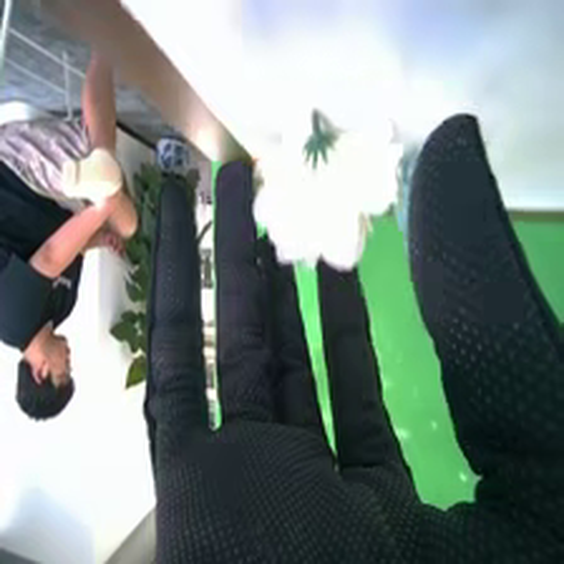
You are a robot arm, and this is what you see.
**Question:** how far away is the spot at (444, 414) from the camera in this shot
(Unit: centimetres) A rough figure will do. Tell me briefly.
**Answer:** Measured from the camera, the spot at (444, 414) is 104 centimetres away.

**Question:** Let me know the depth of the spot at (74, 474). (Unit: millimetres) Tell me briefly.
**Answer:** The spot at (74, 474) sits 2428 millimetres from the camera.

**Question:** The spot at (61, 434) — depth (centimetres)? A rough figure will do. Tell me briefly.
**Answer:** The z-distance from the camera to the spot at (61, 434) is 244 centimetres.

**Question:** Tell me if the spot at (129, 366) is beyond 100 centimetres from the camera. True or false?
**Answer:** True

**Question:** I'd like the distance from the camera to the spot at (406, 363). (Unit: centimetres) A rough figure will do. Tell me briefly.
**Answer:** The z-distance from the camera to the spot at (406, 363) is 107 centimetres.

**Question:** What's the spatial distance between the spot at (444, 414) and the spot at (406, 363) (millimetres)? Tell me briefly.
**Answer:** Taking depth into account, the spot at (444, 414) and the spot at (406, 363) are 164 millimetres apart.

